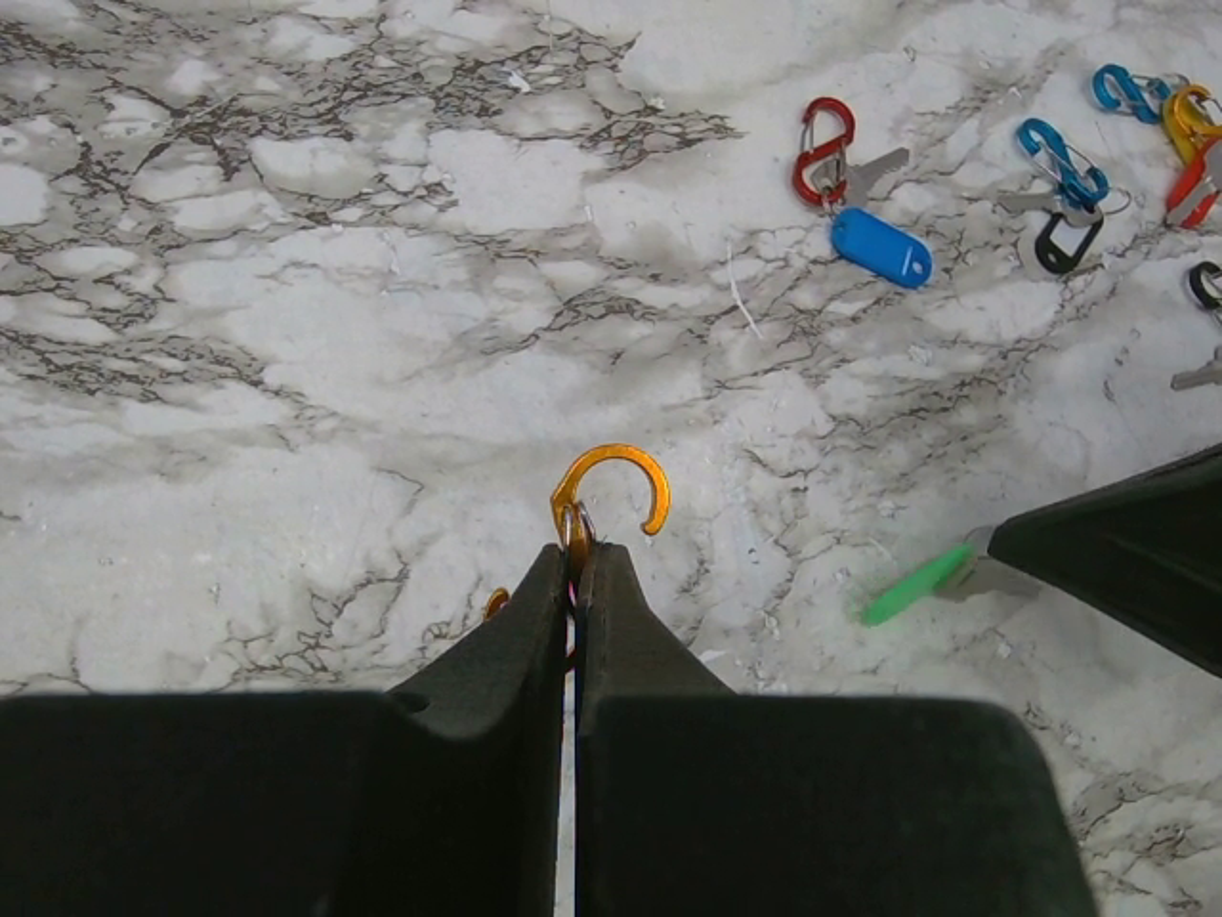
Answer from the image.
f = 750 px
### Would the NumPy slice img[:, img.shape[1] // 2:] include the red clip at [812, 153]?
Yes

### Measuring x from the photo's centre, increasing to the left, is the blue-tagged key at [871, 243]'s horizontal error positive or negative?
Negative

